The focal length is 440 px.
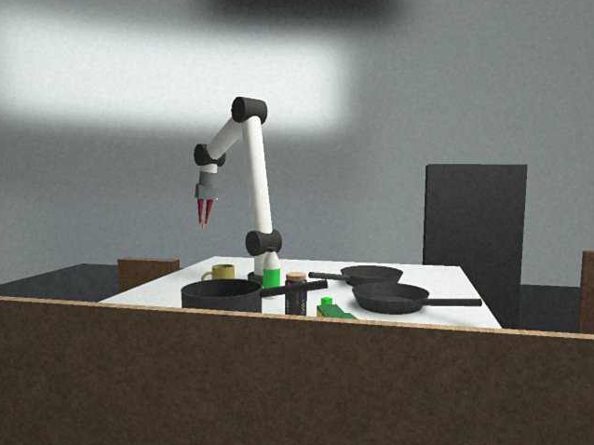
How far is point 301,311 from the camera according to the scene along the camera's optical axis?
1.202 meters

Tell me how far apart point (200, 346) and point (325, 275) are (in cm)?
83.4

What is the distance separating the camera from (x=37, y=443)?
809mm

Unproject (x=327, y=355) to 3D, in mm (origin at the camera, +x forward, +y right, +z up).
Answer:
(666, 47, -205)

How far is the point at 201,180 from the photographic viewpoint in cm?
191.2

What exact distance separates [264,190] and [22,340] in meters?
0.966

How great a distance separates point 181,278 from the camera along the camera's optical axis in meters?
1.727

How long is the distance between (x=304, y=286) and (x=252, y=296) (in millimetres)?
127

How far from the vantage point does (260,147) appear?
5.361 feet

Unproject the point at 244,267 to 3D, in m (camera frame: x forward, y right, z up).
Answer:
(1.947, -0.232, -0.202)

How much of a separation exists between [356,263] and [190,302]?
1130 millimetres

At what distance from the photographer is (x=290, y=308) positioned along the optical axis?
1201 mm

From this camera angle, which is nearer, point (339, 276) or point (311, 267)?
point (339, 276)

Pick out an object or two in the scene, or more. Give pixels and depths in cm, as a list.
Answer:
- jar (296, 300): 119.6 cm
- pan (362, 273): 174.1 cm
- bottle (271, 271): 140.6 cm

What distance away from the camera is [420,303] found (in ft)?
4.115

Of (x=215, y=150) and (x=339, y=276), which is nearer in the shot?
(x=339, y=276)

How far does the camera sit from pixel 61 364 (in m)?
0.781
